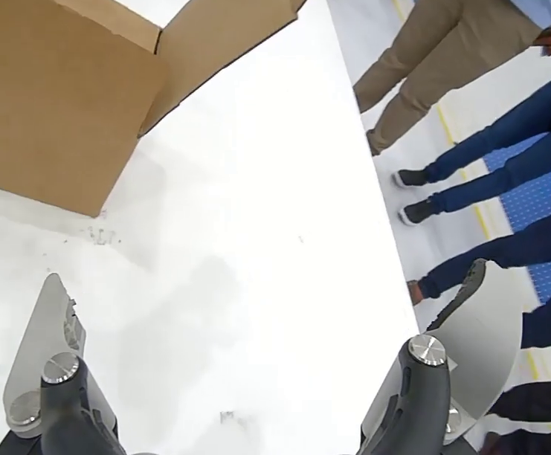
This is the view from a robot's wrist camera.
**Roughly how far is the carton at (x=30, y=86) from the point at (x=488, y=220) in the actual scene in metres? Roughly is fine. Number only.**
2.76

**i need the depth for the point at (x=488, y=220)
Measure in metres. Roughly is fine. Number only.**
2.44

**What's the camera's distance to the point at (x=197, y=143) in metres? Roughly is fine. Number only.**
0.28

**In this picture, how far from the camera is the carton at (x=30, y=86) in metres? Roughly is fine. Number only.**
0.14

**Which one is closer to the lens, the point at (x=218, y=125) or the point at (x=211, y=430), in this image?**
point at (x=211, y=430)

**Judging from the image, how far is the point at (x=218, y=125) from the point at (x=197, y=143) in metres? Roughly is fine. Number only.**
0.03

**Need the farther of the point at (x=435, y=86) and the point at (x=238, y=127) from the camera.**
point at (x=435, y=86)

